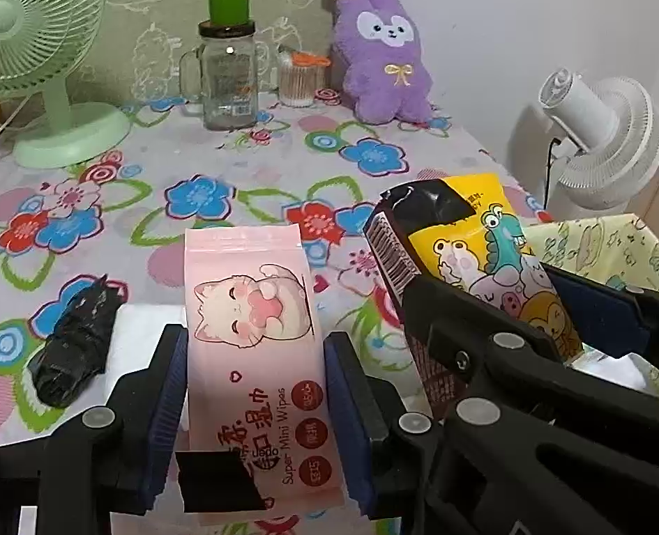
Input: Does the point at (251,214) appear closer to the camera than the point at (374,320) in this picture? Yes or no?
Output: No.
Input: Work out how far the point at (444,313) is from the point at (7,295). (Unit: m) A rough figure will do. Digits only.
Output: 0.35
Input: What is the true 3D distance from the point at (251,214) to the point at (133,491), in m? A rough figure will do. Digits only.
Output: 0.35
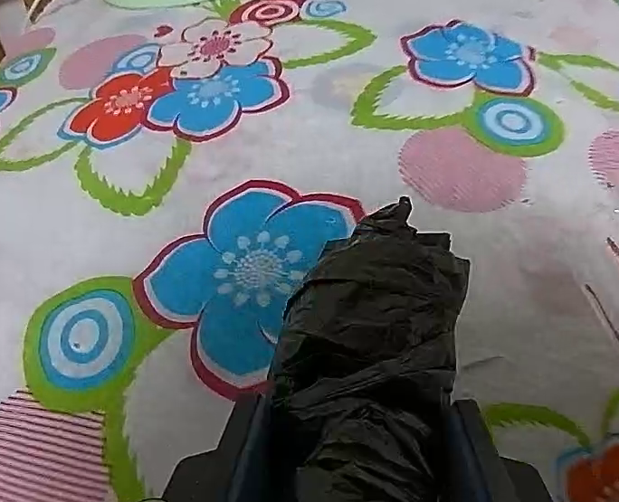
Input: Does the point at (91,241) appear closer to the camera than the point at (540,399) in this picture? Yes or no?
Output: No.
Input: Work out how far the point at (261,367) is from the point at (611,378). (Unit: m) A rough figure will do. Digits only.
Output: 0.11
Input: What is the true 3D distance from the point at (91,241) to the point at (6,202), in m? A rough figure will do. Digits only.
Output: 0.06
